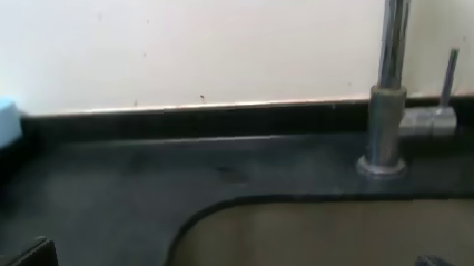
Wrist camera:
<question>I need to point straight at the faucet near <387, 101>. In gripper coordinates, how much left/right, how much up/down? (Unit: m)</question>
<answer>Move 0.161 m right and 0.078 m down.</answer>
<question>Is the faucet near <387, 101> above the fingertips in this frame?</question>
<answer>Yes.</answer>
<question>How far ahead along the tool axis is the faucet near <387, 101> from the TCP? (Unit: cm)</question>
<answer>Estimated 29.5 cm.</answer>
